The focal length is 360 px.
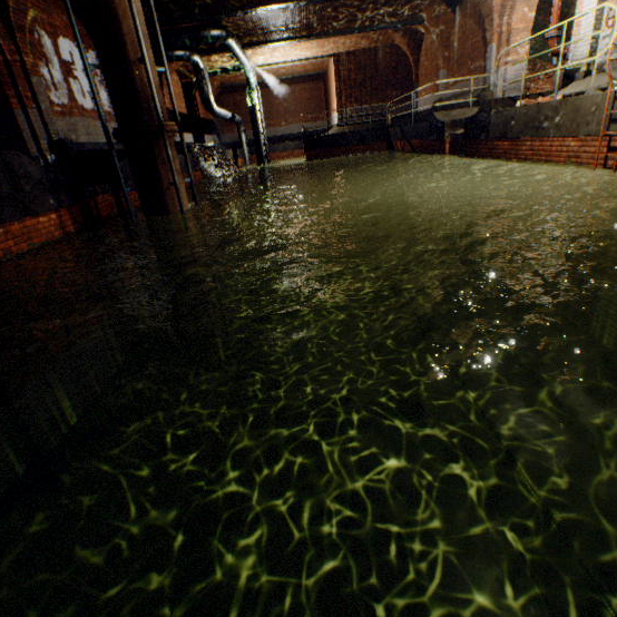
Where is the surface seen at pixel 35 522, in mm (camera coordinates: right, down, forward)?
(-3813, 2977, 4931)

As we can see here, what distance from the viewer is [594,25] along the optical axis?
8.56 m

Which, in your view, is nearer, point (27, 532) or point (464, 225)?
point (27, 532)

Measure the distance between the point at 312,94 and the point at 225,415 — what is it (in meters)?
31.0

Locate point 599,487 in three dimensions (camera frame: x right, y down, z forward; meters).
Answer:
(4.03, 2.47, 5.13)

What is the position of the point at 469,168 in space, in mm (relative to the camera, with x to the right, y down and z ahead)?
(5064, -4429, 11291)

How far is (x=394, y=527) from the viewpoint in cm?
527

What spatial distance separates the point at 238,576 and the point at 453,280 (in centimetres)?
981

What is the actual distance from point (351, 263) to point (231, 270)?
5270 millimetres

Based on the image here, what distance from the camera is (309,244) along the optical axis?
1978 cm

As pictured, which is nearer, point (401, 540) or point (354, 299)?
point (401, 540)

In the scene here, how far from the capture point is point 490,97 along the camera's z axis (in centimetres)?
1339

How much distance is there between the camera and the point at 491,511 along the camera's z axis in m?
5.24

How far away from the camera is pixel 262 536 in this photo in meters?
5.31

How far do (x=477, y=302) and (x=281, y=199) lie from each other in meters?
24.6

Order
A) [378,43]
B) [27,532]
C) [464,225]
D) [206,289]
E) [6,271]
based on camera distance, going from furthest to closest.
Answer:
[378,43] → [464,225] → [206,289] → [6,271] → [27,532]

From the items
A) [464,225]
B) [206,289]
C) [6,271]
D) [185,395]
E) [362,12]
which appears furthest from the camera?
[362,12]

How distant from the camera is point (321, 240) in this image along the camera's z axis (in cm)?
2015

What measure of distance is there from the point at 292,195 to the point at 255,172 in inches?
148

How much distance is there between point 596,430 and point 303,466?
4.71 meters

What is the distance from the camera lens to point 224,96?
99.2 ft

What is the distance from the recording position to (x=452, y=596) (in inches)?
176

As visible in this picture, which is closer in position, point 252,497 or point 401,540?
point 401,540
